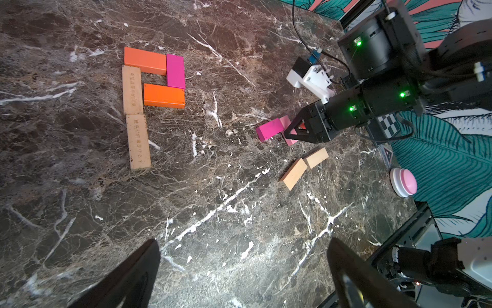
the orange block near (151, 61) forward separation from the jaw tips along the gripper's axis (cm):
25.0
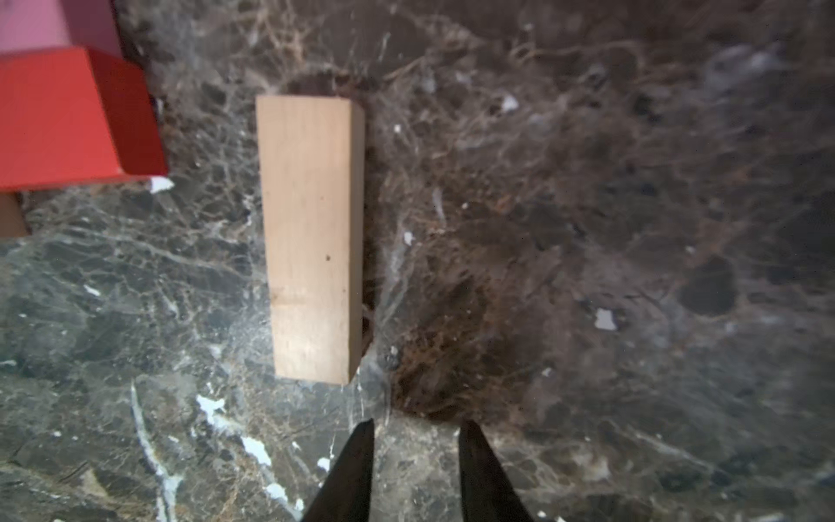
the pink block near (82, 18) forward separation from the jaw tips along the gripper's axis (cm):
3.2
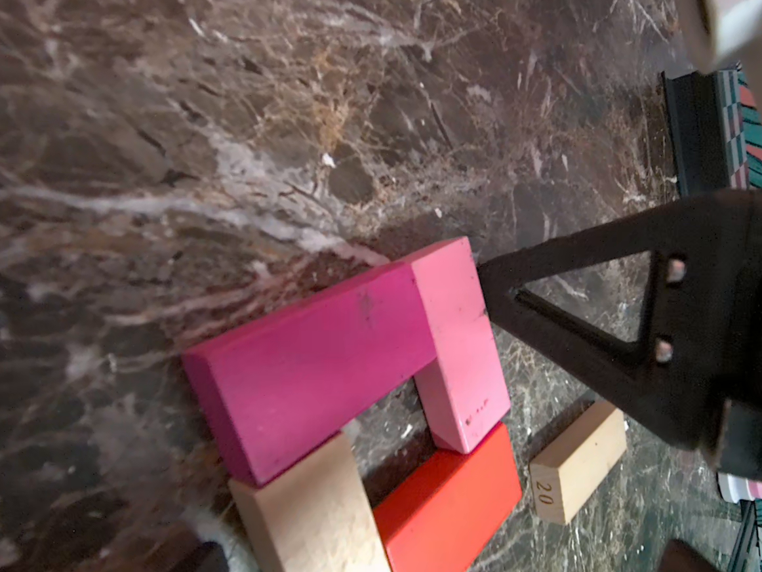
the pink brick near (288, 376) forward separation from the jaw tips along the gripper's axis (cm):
1.9
